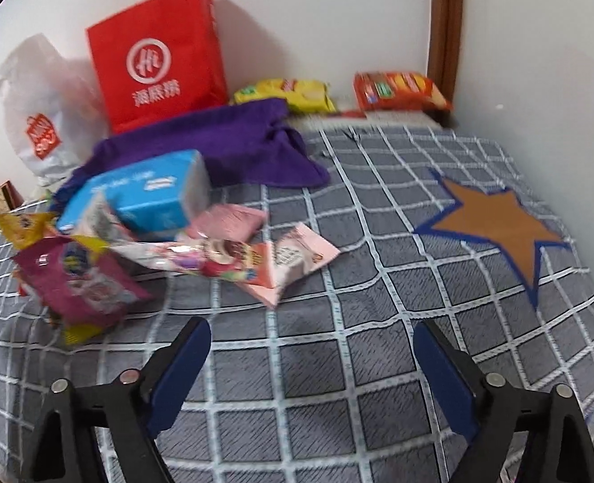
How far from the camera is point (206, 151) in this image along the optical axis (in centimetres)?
36.8

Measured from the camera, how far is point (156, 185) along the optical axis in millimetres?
215

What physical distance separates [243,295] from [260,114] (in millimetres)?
321

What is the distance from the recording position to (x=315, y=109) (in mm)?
438

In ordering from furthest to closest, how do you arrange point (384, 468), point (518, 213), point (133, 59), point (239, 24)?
point (239, 24)
point (133, 59)
point (518, 213)
point (384, 468)

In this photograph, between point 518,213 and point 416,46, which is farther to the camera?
point 416,46

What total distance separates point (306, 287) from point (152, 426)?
153 mm

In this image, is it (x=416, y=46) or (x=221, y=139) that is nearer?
(x=221, y=139)

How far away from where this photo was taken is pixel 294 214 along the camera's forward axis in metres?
0.257

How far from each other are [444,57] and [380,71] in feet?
0.524

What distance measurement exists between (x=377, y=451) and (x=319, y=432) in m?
0.035

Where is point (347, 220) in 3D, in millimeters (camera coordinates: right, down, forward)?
(44, -18, 239)

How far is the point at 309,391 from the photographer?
0.476 feet

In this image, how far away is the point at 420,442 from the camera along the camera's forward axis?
0.113m

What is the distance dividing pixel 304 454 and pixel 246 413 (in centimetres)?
4.2

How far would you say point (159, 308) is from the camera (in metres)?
0.194

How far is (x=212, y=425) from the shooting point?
0.133m

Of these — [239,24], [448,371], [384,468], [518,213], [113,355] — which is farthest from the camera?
[239,24]

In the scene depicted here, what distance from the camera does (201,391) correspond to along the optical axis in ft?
0.482

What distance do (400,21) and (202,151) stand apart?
0.500 m

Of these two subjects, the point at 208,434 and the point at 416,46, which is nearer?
the point at 208,434

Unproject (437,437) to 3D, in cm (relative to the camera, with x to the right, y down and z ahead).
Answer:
(7.9, 11.2, 11.2)

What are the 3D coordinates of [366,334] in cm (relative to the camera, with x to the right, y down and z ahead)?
(4.4, 5.9, 16.4)
